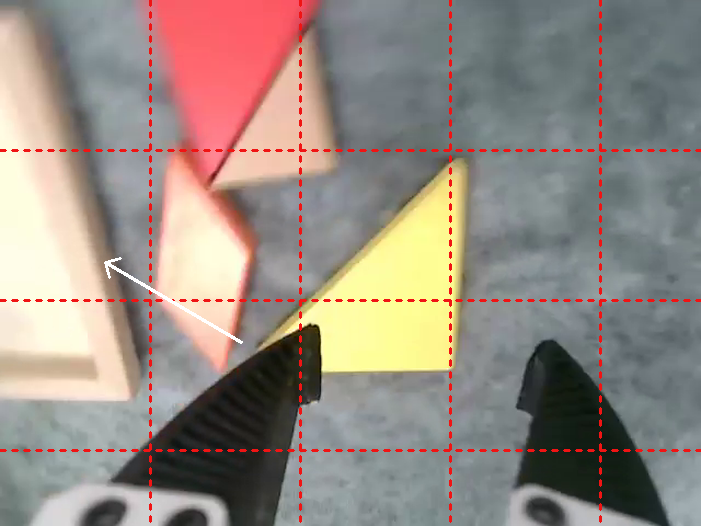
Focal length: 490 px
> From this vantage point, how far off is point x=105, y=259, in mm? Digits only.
153
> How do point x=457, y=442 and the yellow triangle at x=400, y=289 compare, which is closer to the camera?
yellow triangle at x=400, y=289
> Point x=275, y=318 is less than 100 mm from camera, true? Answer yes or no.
No.
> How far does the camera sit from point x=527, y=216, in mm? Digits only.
146
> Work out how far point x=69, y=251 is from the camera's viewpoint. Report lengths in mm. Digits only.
146
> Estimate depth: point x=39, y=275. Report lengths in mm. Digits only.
157
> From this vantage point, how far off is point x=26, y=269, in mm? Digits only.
157
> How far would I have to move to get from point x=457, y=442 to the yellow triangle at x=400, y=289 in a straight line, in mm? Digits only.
75
